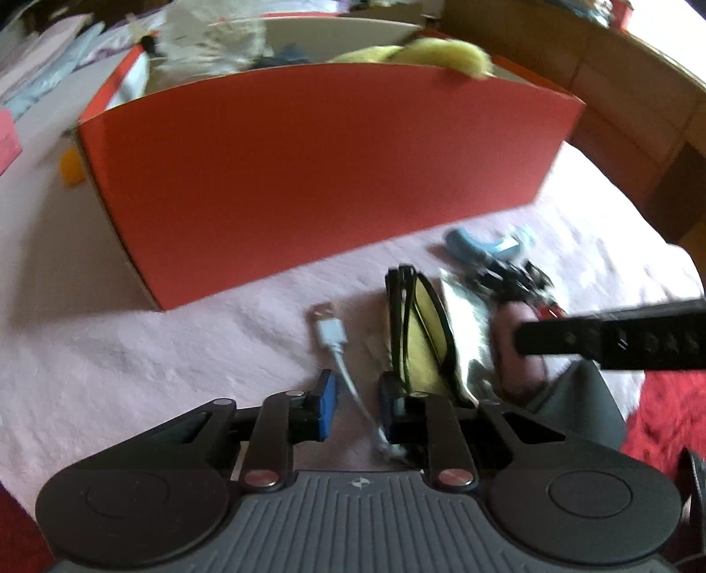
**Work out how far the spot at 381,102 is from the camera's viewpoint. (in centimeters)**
Approximately 13.4cm.

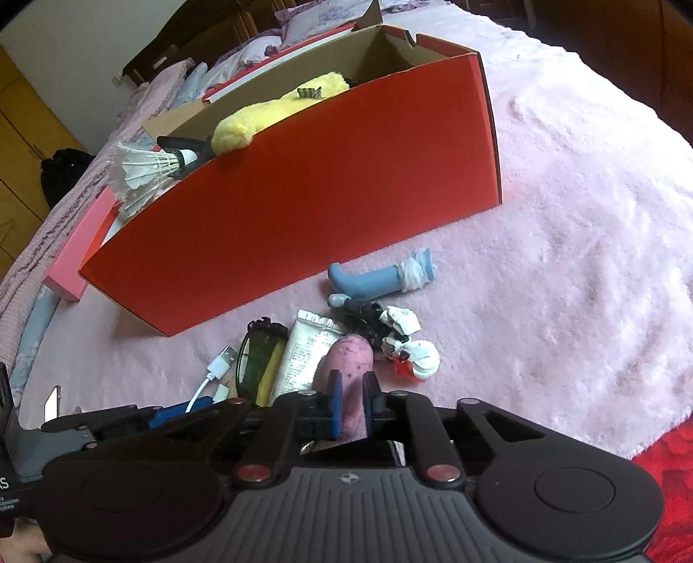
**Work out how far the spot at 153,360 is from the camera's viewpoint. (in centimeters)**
Approximately 28.1cm.

